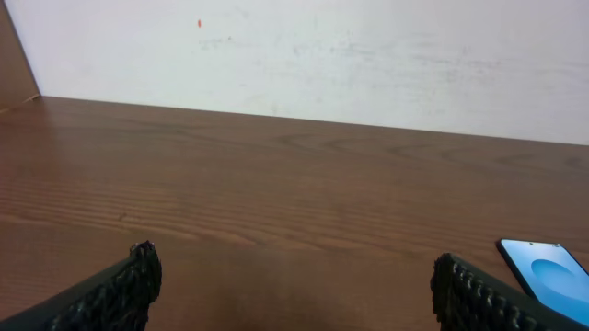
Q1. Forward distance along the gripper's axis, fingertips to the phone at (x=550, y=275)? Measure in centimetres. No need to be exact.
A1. 15 centimetres.

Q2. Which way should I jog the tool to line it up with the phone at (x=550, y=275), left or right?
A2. Right.

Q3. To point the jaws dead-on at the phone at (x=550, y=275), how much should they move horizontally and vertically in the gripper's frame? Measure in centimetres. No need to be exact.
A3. Right 26 centimetres, then down 16 centimetres.

